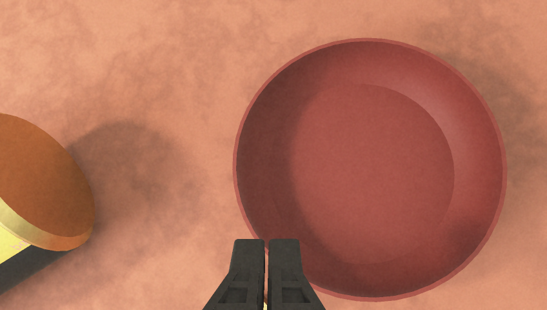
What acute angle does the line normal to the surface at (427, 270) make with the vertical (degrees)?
66 degrees.
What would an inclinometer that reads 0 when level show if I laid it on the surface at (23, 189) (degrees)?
90 degrees.
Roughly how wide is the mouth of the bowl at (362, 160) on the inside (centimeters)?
11.0 centimeters.
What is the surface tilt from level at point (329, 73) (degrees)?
52 degrees.
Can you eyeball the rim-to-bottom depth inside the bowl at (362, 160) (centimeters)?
2.4 centimeters.
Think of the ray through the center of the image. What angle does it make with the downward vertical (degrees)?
14 degrees.
